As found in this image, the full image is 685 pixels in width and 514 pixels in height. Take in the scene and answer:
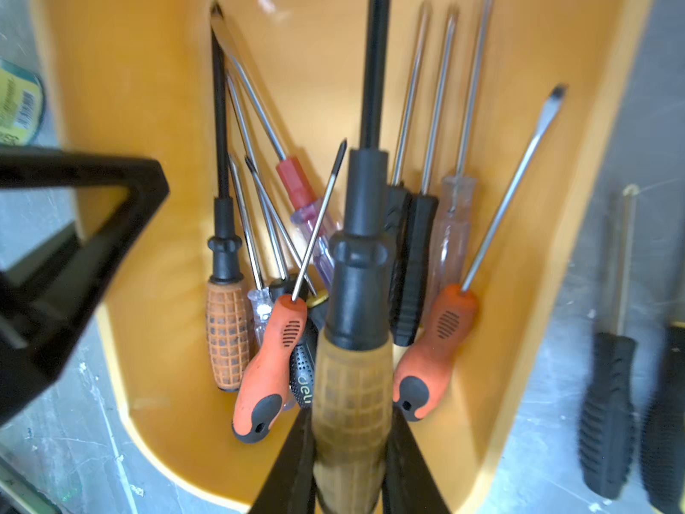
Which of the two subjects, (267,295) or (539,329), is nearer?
(539,329)

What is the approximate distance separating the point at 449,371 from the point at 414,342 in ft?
0.065

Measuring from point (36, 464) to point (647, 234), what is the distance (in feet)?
1.615

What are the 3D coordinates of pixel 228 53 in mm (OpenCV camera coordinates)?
(-57, -96, 145)

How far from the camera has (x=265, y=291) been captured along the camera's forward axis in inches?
6.41

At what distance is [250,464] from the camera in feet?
0.481

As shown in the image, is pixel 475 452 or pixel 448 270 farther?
pixel 448 270

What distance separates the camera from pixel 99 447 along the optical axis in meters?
0.241

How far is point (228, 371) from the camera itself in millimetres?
160

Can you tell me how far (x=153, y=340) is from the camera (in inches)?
5.56

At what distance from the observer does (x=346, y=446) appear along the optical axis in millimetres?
68

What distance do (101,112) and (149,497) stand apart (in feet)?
0.872

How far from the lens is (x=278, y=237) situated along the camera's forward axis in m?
0.167

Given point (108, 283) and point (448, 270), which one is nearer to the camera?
point (108, 283)

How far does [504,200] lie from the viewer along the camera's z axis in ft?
0.360

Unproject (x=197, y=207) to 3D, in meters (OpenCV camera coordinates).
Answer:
(-0.079, -0.025, 0.157)

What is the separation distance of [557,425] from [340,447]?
0.501ft
